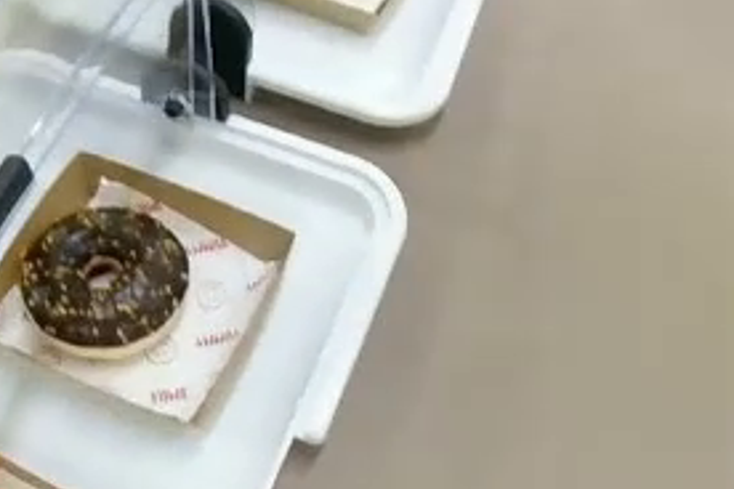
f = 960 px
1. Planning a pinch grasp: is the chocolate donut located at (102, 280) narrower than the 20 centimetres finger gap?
yes
